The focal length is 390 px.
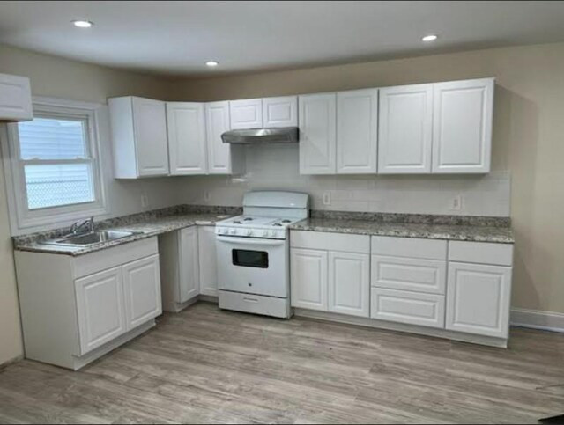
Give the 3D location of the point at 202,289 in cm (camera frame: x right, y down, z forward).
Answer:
(-87, 84, 431)

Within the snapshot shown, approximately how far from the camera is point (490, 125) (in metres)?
3.21

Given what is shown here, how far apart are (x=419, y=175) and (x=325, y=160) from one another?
0.91 metres

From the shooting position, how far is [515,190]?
3506 millimetres

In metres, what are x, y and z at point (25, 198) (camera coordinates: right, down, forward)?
(-2.06, -0.11, 3.16)

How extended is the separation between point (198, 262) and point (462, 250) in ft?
8.54

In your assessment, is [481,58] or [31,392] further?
[481,58]

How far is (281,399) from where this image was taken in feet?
8.48

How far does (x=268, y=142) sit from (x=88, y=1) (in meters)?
2.07

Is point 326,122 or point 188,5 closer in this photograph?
point 188,5

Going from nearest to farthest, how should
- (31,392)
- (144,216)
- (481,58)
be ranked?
(31,392) → (481,58) → (144,216)

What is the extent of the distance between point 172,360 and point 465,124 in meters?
3.08

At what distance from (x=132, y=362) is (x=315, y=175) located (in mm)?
2459

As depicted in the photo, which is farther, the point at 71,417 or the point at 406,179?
the point at 406,179

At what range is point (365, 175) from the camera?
13.0 ft

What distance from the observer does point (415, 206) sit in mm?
3812

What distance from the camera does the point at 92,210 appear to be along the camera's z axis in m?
3.75

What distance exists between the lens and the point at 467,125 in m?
3.29

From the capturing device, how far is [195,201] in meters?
4.88

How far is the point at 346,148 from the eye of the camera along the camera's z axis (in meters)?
3.71

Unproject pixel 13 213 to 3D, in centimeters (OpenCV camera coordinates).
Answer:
(-209, 1, 307)

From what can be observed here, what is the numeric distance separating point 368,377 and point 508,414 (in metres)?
0.87

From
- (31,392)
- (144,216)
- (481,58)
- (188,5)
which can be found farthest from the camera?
(144,216)
